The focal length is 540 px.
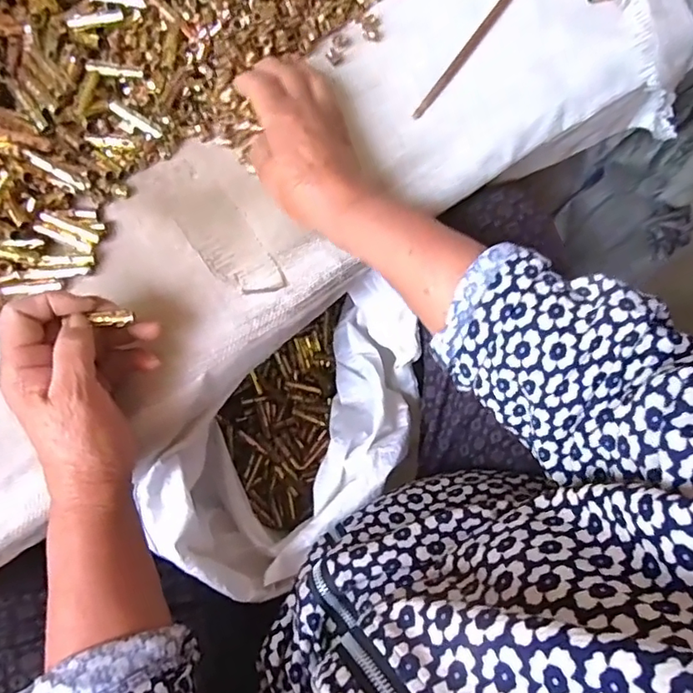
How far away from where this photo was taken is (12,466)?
0.35 m

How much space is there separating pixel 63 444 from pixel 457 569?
0.23 metres

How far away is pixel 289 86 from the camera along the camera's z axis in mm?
388

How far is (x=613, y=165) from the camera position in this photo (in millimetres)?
654

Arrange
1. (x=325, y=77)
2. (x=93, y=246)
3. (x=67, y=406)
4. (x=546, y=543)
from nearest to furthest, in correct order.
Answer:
(x=546, y=543) → (x=67, y=406) → (x=93, y=246) → (x=325, y=77)

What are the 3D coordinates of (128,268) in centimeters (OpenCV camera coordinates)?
(-15.6, -5.5, 39.0)

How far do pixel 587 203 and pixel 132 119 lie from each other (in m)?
0.53

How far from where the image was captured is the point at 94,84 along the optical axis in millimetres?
401

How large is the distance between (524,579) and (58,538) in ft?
0.84

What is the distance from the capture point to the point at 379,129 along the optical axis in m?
0.45

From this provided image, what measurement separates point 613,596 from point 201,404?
0.926ft

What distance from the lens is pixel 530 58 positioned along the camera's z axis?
45.3 centimetres

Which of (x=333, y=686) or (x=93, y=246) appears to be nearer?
(x=333, y=686)

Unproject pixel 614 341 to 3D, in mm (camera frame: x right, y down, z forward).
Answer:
(149, -2, 299)

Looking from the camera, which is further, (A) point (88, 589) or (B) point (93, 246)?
(B) point (93, 246)

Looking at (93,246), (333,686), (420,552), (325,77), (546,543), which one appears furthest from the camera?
(325,77)

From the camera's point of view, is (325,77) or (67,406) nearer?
(67,406)

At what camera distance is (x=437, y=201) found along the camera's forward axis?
1.425ft

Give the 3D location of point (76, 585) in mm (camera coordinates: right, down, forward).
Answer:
(-148, 132, 287)

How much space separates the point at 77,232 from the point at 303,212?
166 millimetres

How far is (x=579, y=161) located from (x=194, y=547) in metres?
0.64

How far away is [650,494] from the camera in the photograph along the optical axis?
0.23m

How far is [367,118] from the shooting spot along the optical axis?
0.45 metres
